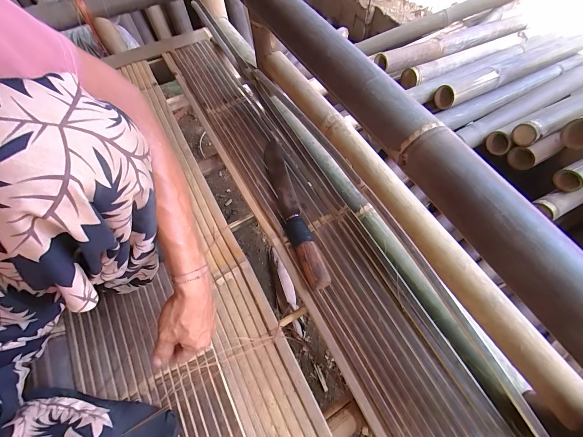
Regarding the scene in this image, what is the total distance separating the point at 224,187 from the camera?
1.014m

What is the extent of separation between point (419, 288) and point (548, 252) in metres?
0.248

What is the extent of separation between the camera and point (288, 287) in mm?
812

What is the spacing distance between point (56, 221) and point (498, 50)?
1226 millimetres

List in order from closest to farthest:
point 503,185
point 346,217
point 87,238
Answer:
point 87,238 → point 503,185 → point 346,217

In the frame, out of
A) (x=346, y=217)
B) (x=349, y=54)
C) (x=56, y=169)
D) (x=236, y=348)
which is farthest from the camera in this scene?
(x=346, y=217)

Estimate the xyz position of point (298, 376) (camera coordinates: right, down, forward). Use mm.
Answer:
(11, 250, 428)

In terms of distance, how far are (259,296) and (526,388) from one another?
43.0 cm

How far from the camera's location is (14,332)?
12.27 inches

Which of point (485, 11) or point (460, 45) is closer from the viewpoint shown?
point (460, 45)

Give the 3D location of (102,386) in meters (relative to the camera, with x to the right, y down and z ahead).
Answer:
(-0.302, 0.269, 0.437)

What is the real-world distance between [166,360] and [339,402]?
0.892 ft

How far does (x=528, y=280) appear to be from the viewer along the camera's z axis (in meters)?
0.253

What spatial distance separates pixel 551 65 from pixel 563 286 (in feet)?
3.241

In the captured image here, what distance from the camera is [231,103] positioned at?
68.9cm

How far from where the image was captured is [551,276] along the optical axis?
0.241 meters

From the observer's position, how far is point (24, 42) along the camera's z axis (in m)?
0.206

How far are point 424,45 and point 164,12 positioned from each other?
0.955 meters

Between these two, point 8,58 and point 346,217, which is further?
point 346,217

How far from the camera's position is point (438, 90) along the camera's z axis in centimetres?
72.7

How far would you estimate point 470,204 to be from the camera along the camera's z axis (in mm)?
275

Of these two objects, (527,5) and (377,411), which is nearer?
(377,411)

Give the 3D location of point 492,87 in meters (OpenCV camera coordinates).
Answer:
(0.566, -0.369, 0.752)
